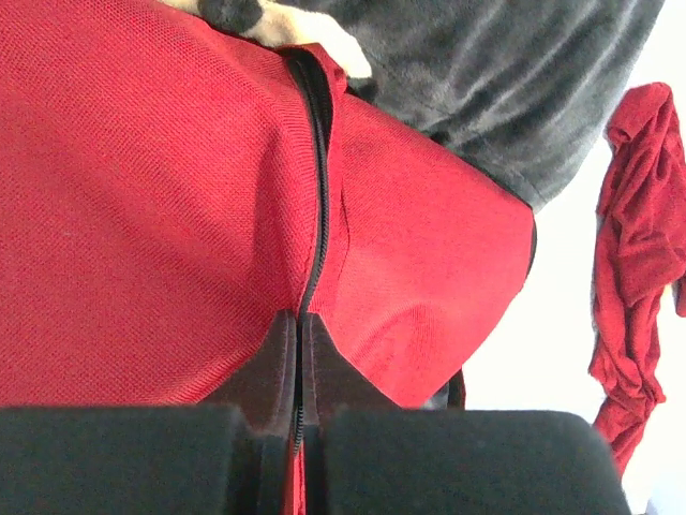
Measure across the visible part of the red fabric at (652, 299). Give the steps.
Physical span ≈ 41.7 cm
Edges: (647, 418), (663, 84)
Apparent span = √((663 - 647)² + (418 - 84)²) = 334 px
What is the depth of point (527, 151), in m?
0.288
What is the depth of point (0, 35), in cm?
15.1
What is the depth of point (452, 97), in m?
0.253
